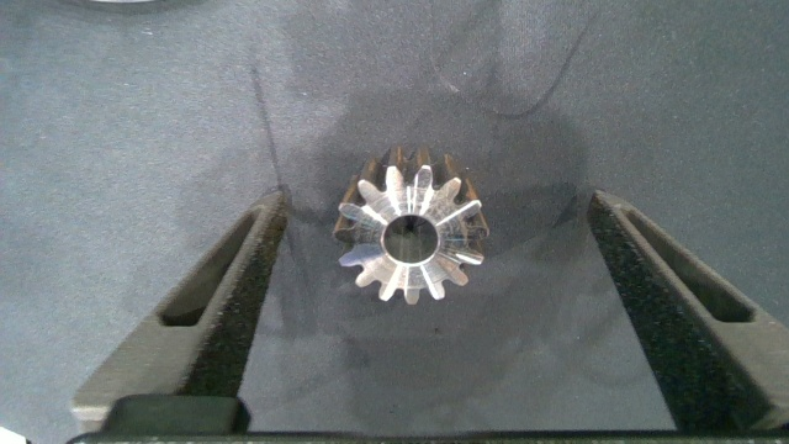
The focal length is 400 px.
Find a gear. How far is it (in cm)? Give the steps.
Location: (412, 223)
Edges: (340, 212), (479, 239)
Span in the image = √((479 - 340)² + (239 - 212)²) = 142 px
Physical span ≈ 3.9 cm
Distance from the camera = focal length × physical span / span in the image = 400 × 3.9 / 142 = 11.0 cm
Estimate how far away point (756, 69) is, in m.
0.114
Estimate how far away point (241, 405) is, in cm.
6.4
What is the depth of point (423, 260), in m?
0.111
